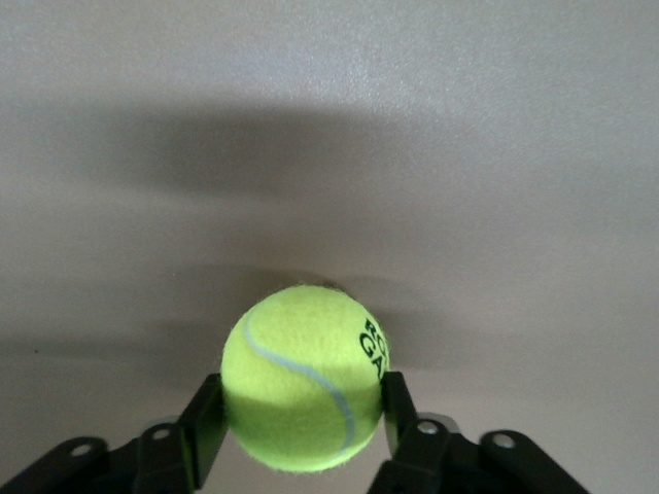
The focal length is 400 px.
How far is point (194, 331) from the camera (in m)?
0.178
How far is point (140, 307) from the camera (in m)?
0.174
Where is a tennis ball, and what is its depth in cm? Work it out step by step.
Pixel: (305, 357)
Edge pixels: (288, 470), (317, 286)
Span in the image = sqrt((317 - 288)^2 + (470 - 286)^2) = 186 px
Real span ≈ 6.5 cm
Distance from the camera = focal length * real span / span in the image = 400 * 6.5 / 186 = 14.0 cm
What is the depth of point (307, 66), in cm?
14.5
